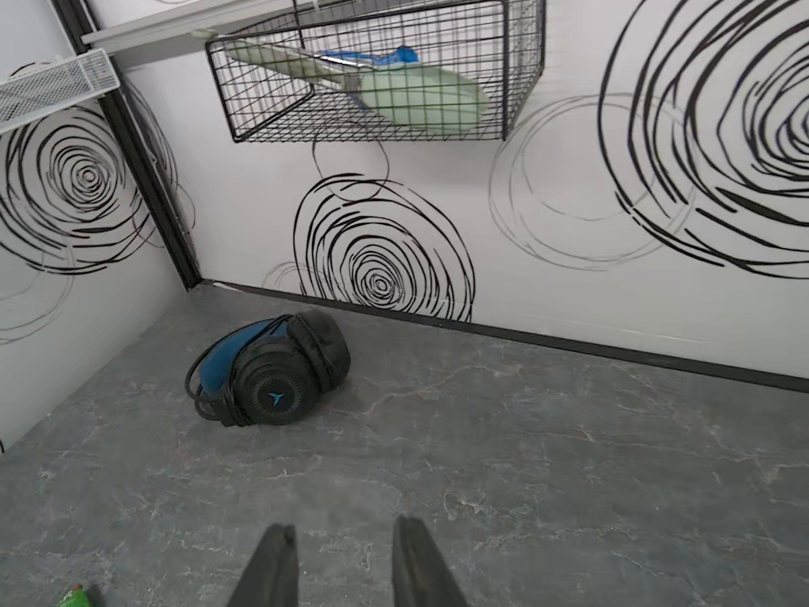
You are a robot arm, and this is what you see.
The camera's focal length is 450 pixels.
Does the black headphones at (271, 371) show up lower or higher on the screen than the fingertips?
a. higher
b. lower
a

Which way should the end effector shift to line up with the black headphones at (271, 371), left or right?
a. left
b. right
a

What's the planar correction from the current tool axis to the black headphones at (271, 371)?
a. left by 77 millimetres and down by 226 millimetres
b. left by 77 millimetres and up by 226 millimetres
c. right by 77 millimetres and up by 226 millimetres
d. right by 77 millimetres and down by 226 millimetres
a

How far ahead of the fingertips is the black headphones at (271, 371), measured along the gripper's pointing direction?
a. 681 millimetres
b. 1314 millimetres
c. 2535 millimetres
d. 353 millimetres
d

